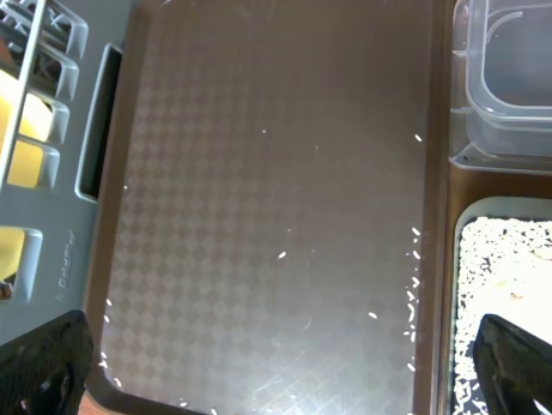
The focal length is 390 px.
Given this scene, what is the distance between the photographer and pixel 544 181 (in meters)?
0.260

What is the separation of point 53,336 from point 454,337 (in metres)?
0.254

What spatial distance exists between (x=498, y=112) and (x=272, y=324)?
0.706 ft

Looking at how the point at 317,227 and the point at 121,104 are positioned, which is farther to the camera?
the point at 121,104

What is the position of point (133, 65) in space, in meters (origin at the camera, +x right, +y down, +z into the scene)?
(-0.141, -0.141, 0.384)

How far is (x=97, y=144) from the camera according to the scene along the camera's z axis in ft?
1.207

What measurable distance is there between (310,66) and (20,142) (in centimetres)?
24.3

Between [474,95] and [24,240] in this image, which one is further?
[24,240]

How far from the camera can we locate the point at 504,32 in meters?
0.282

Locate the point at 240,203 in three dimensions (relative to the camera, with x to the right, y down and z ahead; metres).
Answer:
(-0.030, -0.004, 0.332)

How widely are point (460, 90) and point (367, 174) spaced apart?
3.56 inches

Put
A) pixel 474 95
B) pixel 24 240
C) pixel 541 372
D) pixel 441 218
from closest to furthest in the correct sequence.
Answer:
pixel 541 372 → pixel 474 95 → pixel 441 218 → pixel 24 240

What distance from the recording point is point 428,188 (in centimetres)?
28.4

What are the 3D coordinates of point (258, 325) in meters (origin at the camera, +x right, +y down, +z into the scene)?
(-0.014, 0.094, 0.312)

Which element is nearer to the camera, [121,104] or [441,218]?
[441,218]

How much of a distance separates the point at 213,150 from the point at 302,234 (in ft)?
0.363

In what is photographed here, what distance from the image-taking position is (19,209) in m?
0.308

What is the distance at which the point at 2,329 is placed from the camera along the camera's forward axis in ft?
0.996

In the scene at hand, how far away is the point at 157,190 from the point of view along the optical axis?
36.0cm

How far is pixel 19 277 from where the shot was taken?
319 millimetres

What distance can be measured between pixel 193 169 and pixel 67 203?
0.379 feet

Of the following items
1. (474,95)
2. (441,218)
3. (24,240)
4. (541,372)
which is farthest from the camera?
(24,240)

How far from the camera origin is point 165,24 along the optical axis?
383 mm
